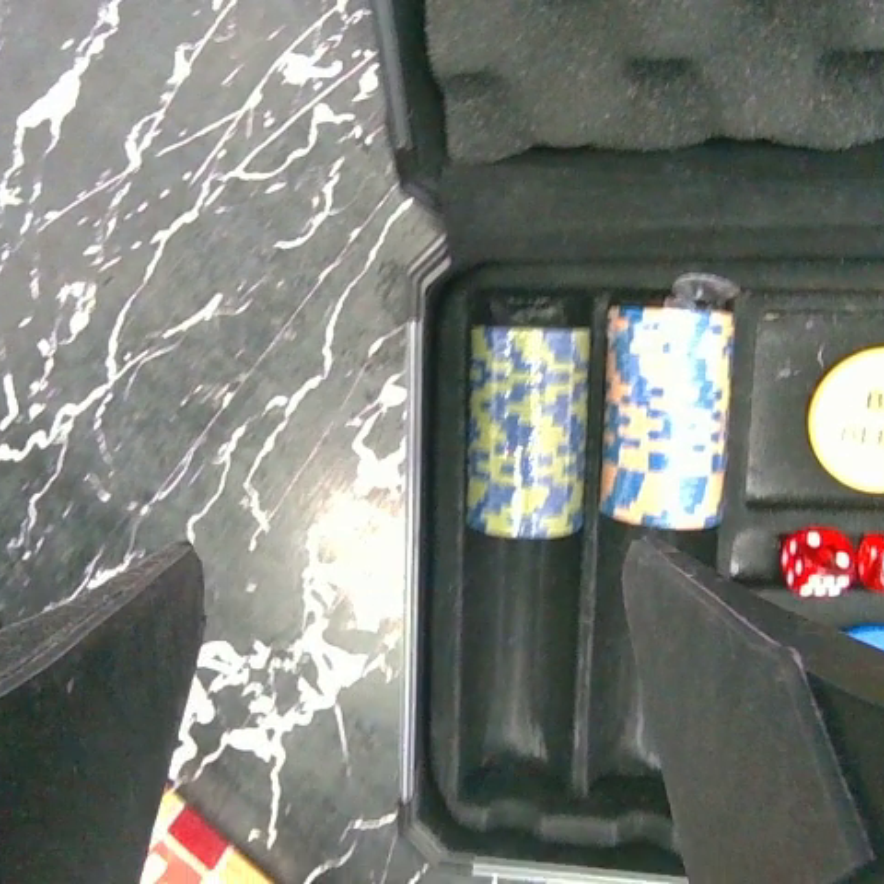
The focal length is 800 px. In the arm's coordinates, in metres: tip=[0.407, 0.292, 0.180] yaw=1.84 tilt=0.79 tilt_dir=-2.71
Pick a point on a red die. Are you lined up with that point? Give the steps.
Red die: at (818, 553)
Where the gripper would land if lowered vertically: (472, 474)
Offset right in the picture ≈ 0.114 m
Offset up in the picture ≈ -0.027 m
Picture right, in the arm's axes = (cos(yaw), sin(yaw)) = (cos(1.84), sin(1.84)) = (-0.266, 0.964)
Picture up, in the arm's axes = (-sin(yaw), cos(yaw)) = (-0.964, -0.266)
Move = offset right × picture right + offset up × picture up = 0.114 × (-0.266, 0.964) + (-0.027) × (-0.964, -0.266) = (-0.004, 0.117) m
New position = tip + move = (0.407, 0.292) + (-0.004, 0.117) = (0.403, 0.409) m
Length of the move = √((-0.004)² + 0.117²) = 0.117 m
Lined up (within 0.02 m)? 0.117 ≥ 0.02, so no
